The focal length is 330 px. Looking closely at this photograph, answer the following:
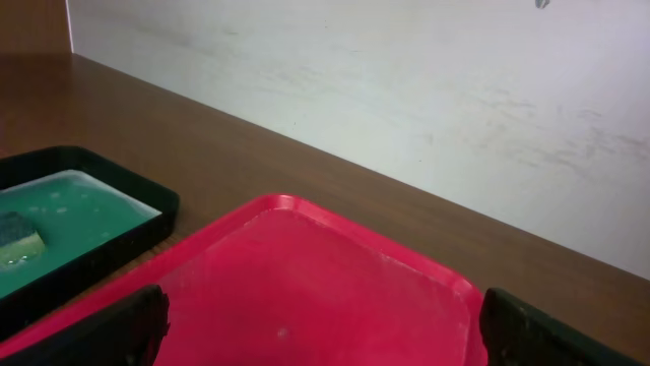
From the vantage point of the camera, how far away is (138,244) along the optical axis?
0.32 metres

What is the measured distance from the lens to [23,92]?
0.61 m

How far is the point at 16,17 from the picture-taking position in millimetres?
784

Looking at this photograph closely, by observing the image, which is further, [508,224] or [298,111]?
[298,111]

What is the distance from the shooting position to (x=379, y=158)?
644mm

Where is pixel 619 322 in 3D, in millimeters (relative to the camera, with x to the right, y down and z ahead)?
(370, 176, 407)

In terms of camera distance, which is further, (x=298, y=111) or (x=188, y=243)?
(x=298, y=111)

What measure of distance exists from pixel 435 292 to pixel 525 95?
0.35 metres

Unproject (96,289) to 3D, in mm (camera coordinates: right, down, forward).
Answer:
(-194, 93, 282)

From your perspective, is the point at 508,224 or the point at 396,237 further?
the point at 508,224

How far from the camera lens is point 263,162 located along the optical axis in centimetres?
58.0

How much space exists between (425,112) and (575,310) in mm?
358

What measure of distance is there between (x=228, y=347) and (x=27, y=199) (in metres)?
0.28

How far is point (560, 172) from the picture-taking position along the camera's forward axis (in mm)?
521

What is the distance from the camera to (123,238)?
302mm

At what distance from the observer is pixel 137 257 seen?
1.072 ft

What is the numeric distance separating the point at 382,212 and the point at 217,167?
0.891ft

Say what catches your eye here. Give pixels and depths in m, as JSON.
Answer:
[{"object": "dark green tray", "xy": [113, 168], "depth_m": 0.396}, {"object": "sponge", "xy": [15, 236], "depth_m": 0.292}]
